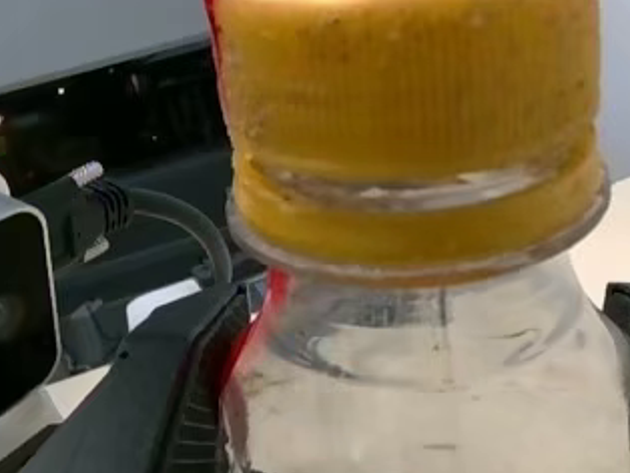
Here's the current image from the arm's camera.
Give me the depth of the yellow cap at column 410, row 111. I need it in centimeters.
Approx. 6.0 cm.

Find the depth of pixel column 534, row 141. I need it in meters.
Approx. 0.062 m.

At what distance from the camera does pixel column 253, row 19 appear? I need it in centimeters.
Approx. 6.2 cm.

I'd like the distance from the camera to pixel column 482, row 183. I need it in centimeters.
Approx. 6.2 cm.

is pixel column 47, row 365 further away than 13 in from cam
Nope.

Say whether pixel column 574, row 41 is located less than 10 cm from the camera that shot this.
Yep.

